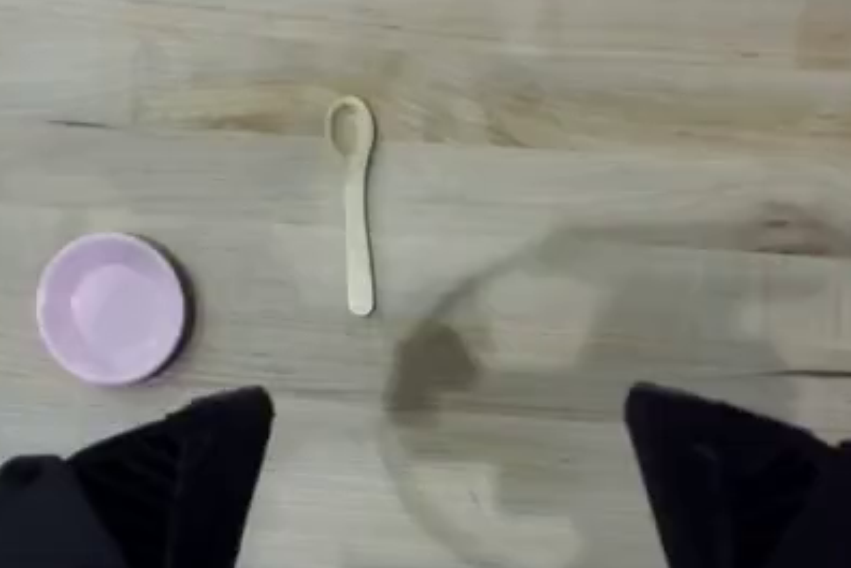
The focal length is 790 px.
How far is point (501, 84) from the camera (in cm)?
39.7
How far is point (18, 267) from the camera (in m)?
0.420
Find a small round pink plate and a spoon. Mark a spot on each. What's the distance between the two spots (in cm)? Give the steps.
Small round pink plate: at (112, 308), depth ≈ 41.2 cm
Spoon: at (357, 201), depth ≈ 40.1 cm
Difference in the image plane ≈ 14.1 cm
Depth difference = 41.2 − 40.1 = 1.1 cm
Straight-line distance = √(difference in the image plane² + depth difference²) = √(14.1² + 1.1²) = 14.1 cm
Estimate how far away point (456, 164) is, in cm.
40.1
